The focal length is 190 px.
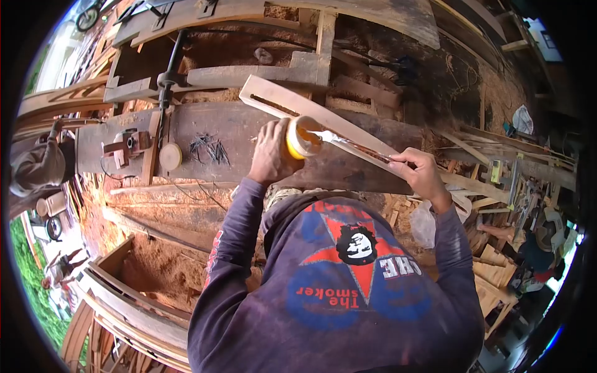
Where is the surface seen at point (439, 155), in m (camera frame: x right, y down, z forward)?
(1.393, -0.356, 1.518)

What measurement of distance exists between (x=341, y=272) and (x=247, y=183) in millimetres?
257

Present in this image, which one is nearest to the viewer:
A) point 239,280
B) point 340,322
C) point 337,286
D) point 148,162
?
point 340,322

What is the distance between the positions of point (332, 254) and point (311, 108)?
1.354 ft

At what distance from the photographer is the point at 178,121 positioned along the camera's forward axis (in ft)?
1.905

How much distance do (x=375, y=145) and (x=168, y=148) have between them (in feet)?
2.367

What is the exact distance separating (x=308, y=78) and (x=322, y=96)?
4.44 inches

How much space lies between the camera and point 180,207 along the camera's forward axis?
4.632ft

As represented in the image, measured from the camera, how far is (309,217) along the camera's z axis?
405 millimetres

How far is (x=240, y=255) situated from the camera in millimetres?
375

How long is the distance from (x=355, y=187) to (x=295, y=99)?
0.379 m

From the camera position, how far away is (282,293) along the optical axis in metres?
0.230

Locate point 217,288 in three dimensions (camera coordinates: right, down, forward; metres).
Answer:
(-0.137, 0.162, 0.263)

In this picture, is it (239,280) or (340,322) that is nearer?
(340,322)

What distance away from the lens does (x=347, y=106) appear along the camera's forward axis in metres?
1.188

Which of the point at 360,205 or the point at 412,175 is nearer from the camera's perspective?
the point at 412,175

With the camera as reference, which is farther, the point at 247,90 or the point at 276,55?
the point at 276,55

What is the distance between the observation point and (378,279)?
9.19 inches

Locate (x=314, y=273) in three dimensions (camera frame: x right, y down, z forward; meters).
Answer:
(0.021, 0.121, 0.260)

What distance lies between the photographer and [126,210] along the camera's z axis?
1.396 metres

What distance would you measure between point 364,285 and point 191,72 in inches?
30.39

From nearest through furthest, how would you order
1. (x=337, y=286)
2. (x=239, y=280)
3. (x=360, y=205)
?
(x=337, y=286) → (x=239, y=280) → (x=360, y=205)

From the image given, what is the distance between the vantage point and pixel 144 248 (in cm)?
137.9
